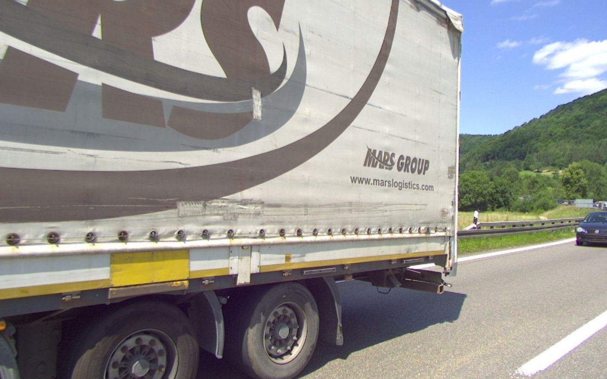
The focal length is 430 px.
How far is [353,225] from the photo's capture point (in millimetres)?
4199

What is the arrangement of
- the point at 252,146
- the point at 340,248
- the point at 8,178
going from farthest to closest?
the point at 340,248 → the point at 252,146 → the point at 8,178

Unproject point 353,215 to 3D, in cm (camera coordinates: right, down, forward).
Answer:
(48, 24, 419)

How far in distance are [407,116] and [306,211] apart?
6.12 ft

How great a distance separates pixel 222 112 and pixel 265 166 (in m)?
0.55

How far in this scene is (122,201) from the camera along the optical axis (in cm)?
259

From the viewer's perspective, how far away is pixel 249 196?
3.33 m

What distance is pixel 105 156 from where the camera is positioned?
2501 millimetres

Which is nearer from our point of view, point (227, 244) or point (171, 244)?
point (171, 244)

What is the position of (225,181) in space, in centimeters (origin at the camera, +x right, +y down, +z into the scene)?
(-58, -6, 315)

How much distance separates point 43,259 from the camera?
2286 mm

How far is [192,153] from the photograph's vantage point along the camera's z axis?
300cm

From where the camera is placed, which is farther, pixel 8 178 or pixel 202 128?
pixel 202 128

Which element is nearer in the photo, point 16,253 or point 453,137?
point 16,253

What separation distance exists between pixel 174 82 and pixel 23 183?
1.13 meters

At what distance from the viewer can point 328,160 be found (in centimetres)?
398

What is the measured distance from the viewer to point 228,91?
3201 millimetres

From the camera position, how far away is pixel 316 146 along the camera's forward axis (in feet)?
12.6

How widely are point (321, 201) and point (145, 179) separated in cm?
168

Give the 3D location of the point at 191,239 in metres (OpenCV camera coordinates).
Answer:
(-0.79, 0.33, 2.94)

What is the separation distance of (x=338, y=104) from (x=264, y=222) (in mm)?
1389

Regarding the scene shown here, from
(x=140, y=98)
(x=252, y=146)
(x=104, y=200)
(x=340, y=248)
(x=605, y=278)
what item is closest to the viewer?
(x=104, y=200)

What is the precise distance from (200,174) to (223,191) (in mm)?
222
